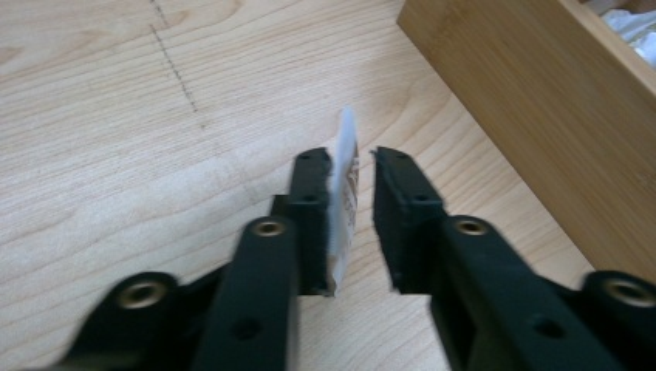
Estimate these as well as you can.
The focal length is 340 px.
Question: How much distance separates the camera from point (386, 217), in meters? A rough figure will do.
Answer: 0.10 meters

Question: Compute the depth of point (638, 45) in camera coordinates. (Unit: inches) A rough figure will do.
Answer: 6 inches

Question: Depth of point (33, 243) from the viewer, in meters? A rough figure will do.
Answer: 0.13 meters

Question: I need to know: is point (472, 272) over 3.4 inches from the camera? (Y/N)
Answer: N

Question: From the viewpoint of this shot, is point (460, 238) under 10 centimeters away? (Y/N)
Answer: Y

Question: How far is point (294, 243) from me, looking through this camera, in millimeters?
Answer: 71 millimeters

